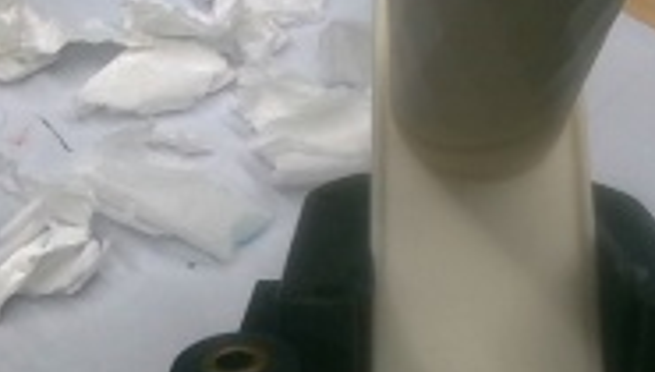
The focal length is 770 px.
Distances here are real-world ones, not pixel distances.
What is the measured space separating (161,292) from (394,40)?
0.599 ft

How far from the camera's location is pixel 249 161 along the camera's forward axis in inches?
11.90

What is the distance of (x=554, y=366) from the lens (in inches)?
3.31

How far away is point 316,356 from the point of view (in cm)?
7.9

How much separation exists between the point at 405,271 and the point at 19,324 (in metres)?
0.183

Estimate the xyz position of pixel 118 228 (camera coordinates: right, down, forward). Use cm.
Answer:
(-7.1, 1.5, 27.1)

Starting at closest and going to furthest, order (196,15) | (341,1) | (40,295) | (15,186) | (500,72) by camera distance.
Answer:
(500,72), (40,295), (15,186), (196,15), (341,1)

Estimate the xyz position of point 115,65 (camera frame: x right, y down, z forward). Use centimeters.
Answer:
(-8.8, -5.0, 33.4)

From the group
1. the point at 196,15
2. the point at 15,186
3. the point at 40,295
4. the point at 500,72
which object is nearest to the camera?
the point at 500,72

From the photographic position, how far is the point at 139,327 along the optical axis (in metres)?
0.243

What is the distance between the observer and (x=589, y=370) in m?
0.084

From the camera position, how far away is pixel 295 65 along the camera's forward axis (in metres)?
0.350

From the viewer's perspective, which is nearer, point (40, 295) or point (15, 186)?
point (40, 295)

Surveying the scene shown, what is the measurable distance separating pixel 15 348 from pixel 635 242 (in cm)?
19.9

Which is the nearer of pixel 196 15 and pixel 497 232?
pixel 497 232

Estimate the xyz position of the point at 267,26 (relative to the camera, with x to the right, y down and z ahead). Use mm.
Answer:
(-27, -74, 369)

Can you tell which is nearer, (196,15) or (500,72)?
(500,72)

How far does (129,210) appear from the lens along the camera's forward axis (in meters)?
0.277

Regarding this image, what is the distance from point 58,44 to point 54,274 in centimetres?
12.6

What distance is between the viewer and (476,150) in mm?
95

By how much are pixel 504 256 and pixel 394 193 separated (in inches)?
0.62

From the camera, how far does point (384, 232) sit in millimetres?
94

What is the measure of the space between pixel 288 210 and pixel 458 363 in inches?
8.01
